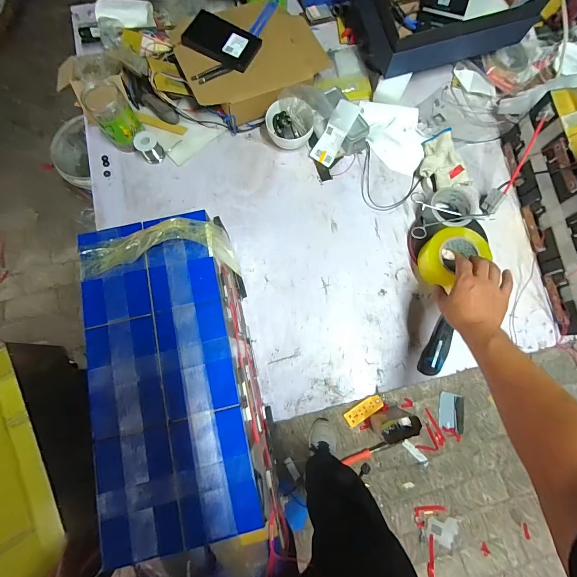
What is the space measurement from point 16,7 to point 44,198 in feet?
3.74

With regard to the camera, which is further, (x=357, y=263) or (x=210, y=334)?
(x=357, y=263)

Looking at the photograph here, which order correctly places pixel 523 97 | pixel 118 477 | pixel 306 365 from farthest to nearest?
pixel 523 97 > pixel 306 365 > pixel 118 477

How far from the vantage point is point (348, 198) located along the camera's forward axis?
735 mm

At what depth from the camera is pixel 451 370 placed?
2.103ft

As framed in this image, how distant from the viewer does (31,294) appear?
1411 mm

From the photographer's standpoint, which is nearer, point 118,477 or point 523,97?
point 118,477

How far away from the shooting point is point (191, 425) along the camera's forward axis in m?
0.41

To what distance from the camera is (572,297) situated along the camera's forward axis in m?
0.62

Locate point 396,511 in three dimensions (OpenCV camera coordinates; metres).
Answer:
(0.427, 0.880, 1.215)

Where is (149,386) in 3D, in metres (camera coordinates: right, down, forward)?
(-0.191, 0.135, 0.425)

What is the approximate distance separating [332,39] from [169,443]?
102.2 centimetres

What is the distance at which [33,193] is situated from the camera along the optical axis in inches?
59.52

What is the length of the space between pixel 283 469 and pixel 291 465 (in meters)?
0.04

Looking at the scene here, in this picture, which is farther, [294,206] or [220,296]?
[294,206]

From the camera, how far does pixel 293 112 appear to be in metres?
0.72

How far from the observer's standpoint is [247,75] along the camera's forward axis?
72.0 cm

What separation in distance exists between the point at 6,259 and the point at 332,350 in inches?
65.70

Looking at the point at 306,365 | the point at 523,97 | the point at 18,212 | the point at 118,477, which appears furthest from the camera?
the point at 18,212

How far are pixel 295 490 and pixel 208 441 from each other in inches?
39.86

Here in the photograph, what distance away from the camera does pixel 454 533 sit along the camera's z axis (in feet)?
3.97

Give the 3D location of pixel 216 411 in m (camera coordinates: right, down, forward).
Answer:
(-0.097, 0.165, 0.416)

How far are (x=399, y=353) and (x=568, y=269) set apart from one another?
0.38 meters
